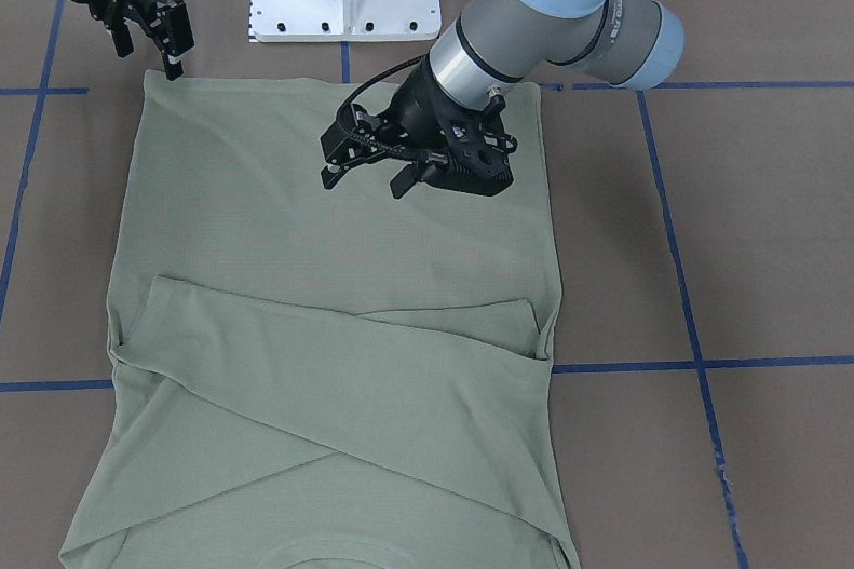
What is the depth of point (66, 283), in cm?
86.7
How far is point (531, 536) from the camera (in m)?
0.760
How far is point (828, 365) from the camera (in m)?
0.863
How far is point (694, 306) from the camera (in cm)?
88.9
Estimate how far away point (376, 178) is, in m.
0.937
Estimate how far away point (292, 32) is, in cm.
101.7
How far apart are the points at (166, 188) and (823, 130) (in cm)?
87.1
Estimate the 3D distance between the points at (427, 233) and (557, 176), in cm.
19.4
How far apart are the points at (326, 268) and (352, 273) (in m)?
0.031
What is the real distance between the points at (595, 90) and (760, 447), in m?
0.501
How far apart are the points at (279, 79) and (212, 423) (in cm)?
47.2
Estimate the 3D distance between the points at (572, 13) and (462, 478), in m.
0.473
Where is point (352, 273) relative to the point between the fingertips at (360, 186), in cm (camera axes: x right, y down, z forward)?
-1.5, 9.1, 10.4
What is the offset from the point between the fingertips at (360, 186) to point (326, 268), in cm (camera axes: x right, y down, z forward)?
-4.5, 8.5, 10.3
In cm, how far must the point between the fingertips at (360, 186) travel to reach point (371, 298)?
15.3
